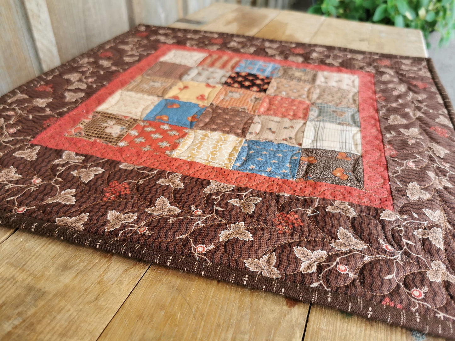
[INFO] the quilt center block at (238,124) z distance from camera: 44.3 cm
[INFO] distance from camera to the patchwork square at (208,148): 41.4 cm
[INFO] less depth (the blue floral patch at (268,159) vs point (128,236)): point (128,236)
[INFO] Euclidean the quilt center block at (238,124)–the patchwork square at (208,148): 4.3 cm
